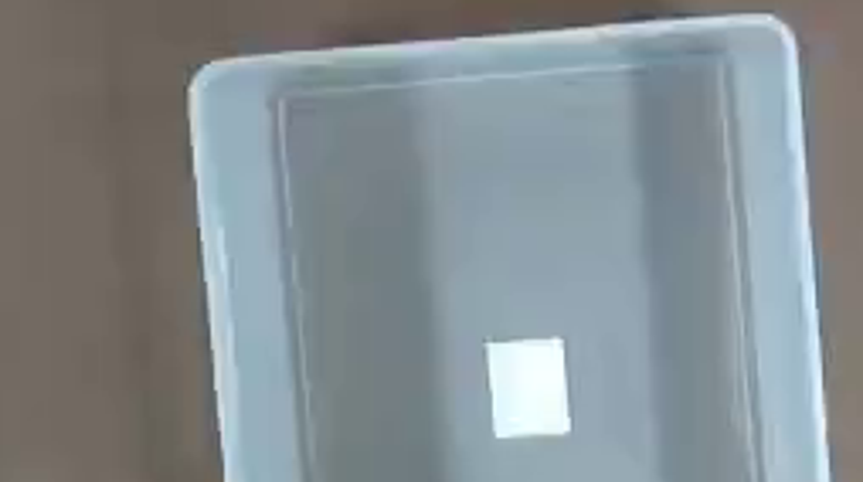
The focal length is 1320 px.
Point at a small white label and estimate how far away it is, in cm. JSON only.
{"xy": [528, 378], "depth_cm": 61.0}
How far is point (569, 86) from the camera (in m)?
0.608
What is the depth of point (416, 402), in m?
0.611
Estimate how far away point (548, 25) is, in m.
0.607
